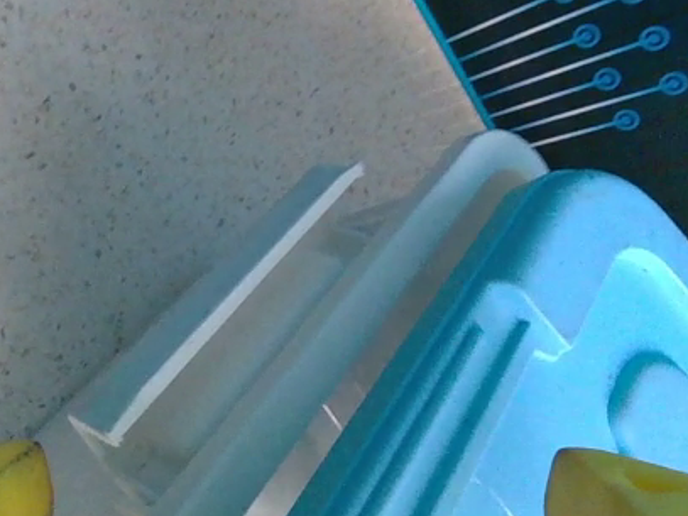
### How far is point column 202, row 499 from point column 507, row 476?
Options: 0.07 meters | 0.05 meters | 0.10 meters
0.07 meters

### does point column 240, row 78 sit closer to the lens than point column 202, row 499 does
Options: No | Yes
No

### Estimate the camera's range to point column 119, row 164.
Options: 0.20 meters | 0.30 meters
0.30 meters

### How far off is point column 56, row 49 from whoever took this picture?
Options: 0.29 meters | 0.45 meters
0.29 meters

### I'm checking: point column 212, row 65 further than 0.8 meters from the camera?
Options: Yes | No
No

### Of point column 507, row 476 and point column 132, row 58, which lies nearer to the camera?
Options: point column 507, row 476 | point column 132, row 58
point column 507, row 476

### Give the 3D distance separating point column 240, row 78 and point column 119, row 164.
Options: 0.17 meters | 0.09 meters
0.09 meters

